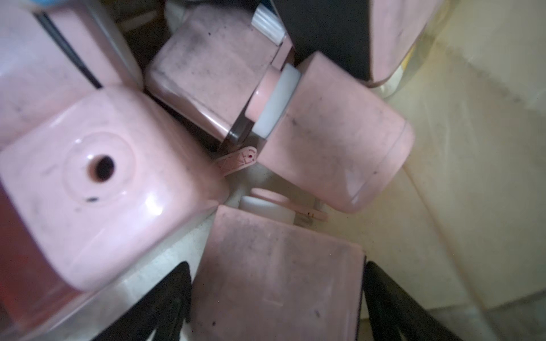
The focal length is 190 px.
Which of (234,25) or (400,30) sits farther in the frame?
(234,25)

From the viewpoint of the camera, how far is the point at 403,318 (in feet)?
0.214

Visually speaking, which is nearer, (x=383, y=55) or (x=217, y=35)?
(x=383, y=55)

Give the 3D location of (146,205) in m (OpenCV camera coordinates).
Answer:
(-0.041, 0.012, 0.061)

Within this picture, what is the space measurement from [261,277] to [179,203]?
0.142 ft

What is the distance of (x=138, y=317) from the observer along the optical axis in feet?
0.206

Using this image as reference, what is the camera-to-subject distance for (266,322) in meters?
0.075

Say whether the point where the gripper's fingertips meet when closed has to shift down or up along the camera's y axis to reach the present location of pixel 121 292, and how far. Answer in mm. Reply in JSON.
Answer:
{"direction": "down", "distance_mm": 20}

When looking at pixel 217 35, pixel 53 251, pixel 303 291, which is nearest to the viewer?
pixel 53 251

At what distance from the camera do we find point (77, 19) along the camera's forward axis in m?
0.061

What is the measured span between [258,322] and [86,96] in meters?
0.100

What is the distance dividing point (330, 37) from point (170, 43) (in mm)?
79

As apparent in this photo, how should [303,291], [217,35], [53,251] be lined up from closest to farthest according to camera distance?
[53,251]
[303,291]
[217,35]

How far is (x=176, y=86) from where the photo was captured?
9.5 cm

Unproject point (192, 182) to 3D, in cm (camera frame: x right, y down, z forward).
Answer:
(-2.9, 0.5, 6.8)

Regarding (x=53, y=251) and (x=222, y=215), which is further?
(x=222, y=215)

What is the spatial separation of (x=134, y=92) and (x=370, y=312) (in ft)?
0.428

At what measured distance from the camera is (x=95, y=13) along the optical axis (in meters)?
0.066

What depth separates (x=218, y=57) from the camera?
10.4 centimetres

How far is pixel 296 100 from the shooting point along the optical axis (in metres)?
0.082

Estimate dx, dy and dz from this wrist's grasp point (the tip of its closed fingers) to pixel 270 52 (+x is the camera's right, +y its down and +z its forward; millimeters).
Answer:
(-3, -113, 17)

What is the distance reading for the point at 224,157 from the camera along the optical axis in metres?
0.139

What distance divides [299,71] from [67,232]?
98mm

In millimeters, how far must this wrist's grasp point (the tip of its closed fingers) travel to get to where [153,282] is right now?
83

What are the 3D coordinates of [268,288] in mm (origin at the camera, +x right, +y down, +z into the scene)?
(-2, 46, 78)

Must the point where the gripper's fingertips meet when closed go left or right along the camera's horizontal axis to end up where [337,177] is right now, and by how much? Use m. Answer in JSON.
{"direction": "right", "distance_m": 0.029}
